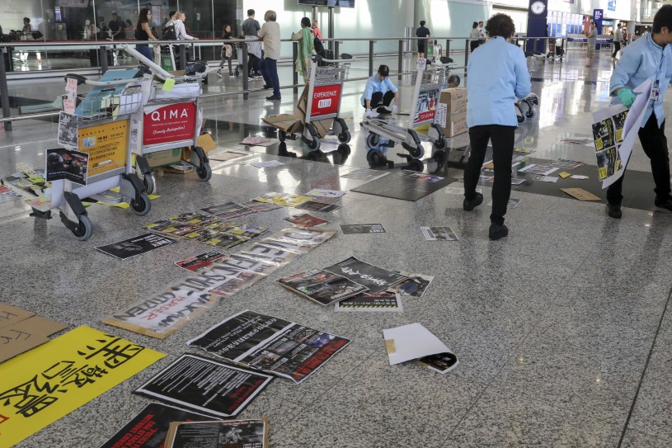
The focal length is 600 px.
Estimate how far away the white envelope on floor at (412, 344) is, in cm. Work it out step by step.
Edge pixels: (389, 363), (450, 350)
True size ≈ 28.5 cm
Size in pixels = sqrt((450 - 389)^2 + (363 - 350)^2) = 62 px
Distance = focal length * true size / size in pixels = 600 * 28.5 / 62 = 275.8 cm
